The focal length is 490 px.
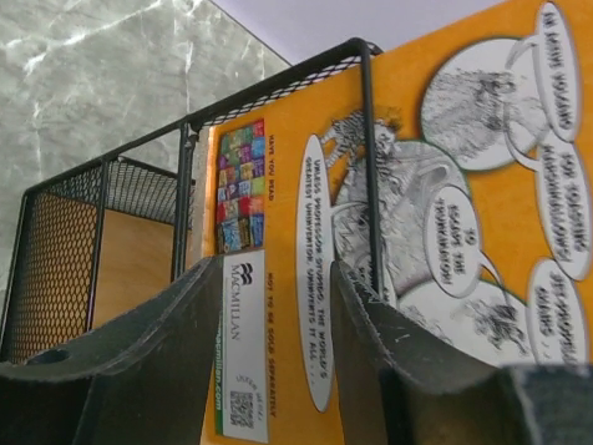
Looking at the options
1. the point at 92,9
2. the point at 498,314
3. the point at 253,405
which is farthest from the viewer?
the point at 92,9

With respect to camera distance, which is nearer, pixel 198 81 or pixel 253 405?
pixel 253 405

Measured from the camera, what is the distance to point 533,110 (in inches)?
4.57

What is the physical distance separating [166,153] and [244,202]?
235 mm

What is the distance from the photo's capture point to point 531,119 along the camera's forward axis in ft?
0.381

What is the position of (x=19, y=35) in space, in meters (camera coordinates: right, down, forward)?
(-0.183, -0.124, 0.316)

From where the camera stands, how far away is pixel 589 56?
0.110 m

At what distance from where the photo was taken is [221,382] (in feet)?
0.581

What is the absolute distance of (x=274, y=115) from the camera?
0.597 feet

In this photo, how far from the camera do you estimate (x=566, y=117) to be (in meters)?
0.111

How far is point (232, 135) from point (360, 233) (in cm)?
8.0

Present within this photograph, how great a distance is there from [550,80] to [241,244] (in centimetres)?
11.2

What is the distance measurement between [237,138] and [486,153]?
0.339 feet

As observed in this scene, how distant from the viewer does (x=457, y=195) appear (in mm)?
125

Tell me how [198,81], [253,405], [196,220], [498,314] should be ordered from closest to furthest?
[498,314]
[253,405]
[196,220]
[198,81]

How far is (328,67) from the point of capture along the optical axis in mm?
166

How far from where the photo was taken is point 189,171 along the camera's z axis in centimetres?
20.6

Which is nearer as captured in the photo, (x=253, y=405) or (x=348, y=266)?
(x=348, y=266)

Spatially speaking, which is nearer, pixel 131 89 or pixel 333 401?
pixel 333 401

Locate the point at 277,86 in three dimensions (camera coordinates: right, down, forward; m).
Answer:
(-0.007, -0.050, 0.179)

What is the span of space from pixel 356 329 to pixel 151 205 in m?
0.262

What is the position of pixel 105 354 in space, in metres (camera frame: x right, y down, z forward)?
(-0.030, 0.021, 0.077)

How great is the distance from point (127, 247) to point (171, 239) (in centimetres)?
3.7
